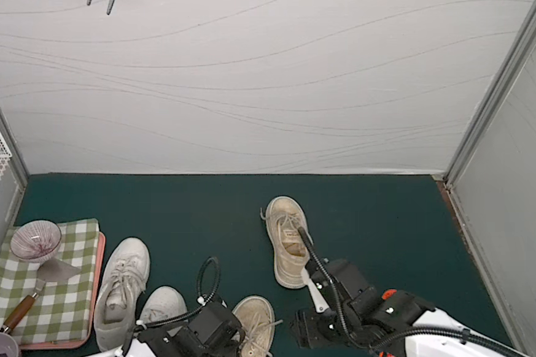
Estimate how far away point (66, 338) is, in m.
0.926
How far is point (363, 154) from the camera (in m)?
1.199
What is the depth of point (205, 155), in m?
1.190
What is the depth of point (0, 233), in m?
1.114
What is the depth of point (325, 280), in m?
0.652
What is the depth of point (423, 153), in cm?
120.3
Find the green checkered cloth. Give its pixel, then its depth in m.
(63, 310), 0.975 m
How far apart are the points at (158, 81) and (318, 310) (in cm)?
64.8
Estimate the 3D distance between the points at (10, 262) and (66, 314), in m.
0.206
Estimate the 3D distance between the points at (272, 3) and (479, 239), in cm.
78.7
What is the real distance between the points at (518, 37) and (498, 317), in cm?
60.2
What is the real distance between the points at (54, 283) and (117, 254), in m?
0.154
